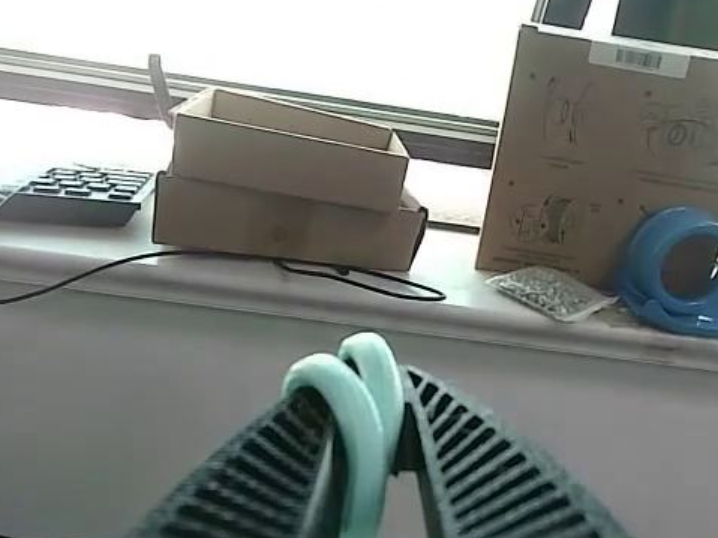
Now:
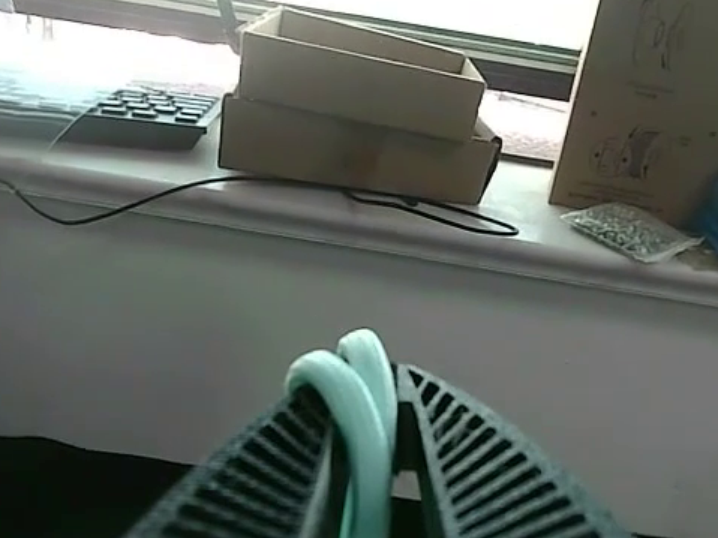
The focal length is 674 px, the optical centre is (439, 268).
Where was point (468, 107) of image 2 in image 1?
[394, 180]
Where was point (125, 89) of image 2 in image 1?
[57, 167]
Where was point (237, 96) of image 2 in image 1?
[170, 174]
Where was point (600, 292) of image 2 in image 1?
[525, 350]
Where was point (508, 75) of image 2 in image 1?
[433, 146]
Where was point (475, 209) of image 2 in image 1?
[405, 275]
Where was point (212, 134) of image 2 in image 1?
[145, 210]
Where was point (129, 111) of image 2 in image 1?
[62, 189]
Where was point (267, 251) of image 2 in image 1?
[201, 322]
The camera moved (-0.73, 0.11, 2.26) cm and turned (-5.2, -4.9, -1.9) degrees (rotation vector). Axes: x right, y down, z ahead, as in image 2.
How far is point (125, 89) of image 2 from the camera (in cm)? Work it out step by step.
Match in image 1: (57, 167)
Lens distortion: small
Corrected for the turn = (57, 167) rotated by (5.2, 4.9, 1.9) degrees = (128, 98)
Disparity in y = 98 - 89 = 9 px, too small to triangulate
Depth ≈ 54.3 cm
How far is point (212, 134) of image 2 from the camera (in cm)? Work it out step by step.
Match in image 1: (145, 210)
Lens distortion: small
Corrected for the turn = (145, 210) rotated by (5.2, 4.9, 1.9) degrees = (211, 142)
Disparity in y = 142 - 134 = 8 px, too small to triangulate
Depth ≈ 52.9 cm
